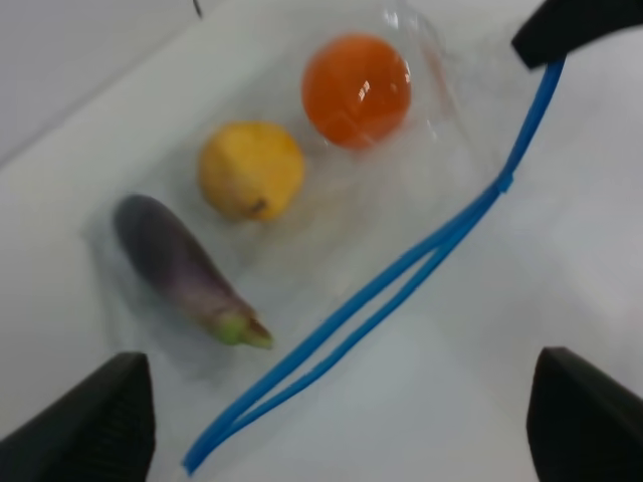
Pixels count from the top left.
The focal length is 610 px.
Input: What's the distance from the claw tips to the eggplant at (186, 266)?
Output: The fingertips are 0.279 metres from the eggplant at (186, 266).
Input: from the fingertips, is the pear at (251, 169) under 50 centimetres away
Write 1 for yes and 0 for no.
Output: 1
